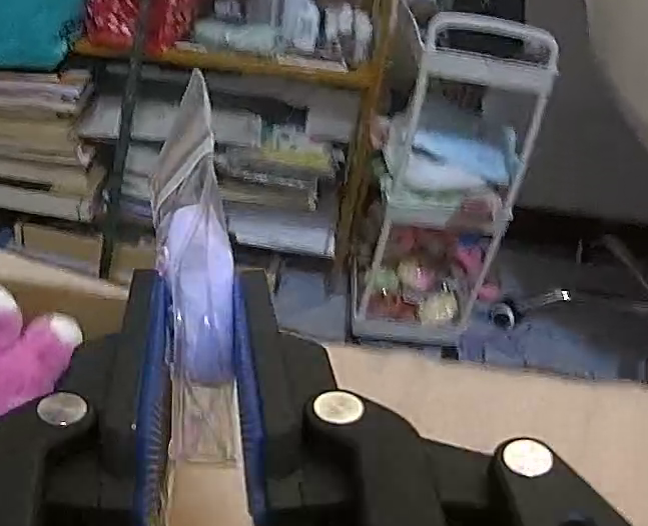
### Estimate the real-world distance between pixel (95, 233) and pixel (58, 311). Answer in millimetres.
808

### Is pixel (215, 407) farther from the camera than pixel (577, 339), or is it the other way around?
pixel (577, 339)

### quick check: pixel (591, 154) or pixel (211, 358) closer to cam?
pixel (211, 358)

